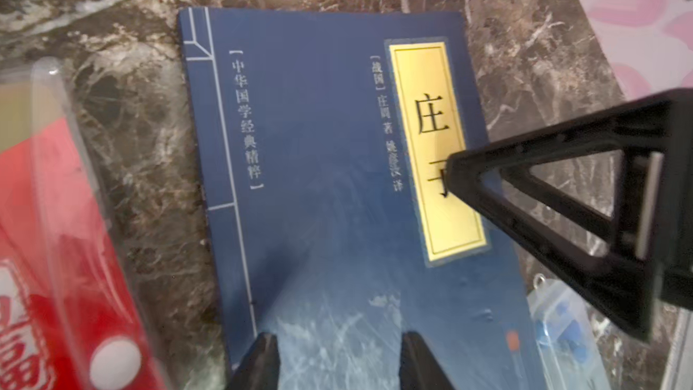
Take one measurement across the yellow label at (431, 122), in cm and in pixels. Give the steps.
Physical size: about 9.4 cm
Edge pixels: (415, 43), (458, 253)
Size in the image = sqrt((458 - 415)^2 + (253 - 43)^2) = 214 px
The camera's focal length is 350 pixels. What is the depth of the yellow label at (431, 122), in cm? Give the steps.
Depth = focal length * physical size / size in the image = 350 * 9.4 / 214 = 15.4 cm
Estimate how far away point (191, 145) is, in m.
0.131
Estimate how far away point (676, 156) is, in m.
0.093
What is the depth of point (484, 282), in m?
0.165
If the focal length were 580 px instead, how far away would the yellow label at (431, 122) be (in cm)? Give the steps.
Depth = focal length * physical size / size in the image = 580 * 9.4 / 214 = 25.5 cm
